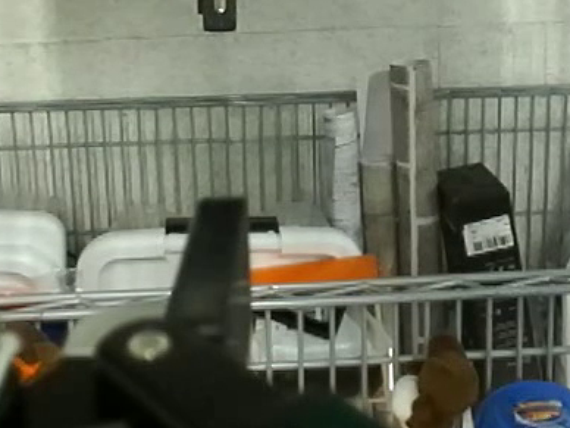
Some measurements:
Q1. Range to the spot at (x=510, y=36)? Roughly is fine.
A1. 136 cm

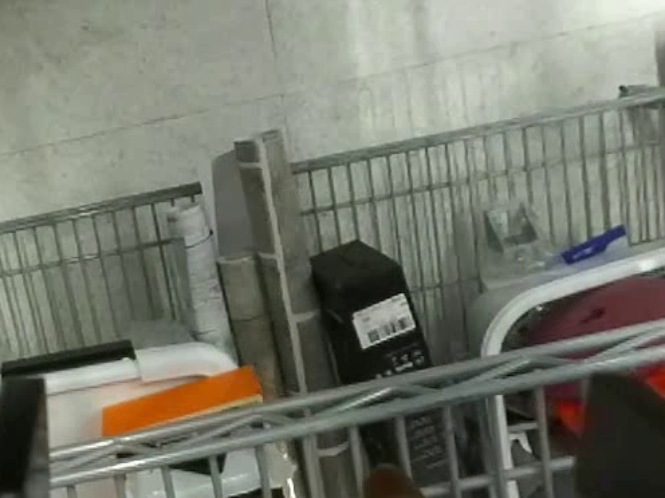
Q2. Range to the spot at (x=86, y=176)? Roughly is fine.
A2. 107 cm

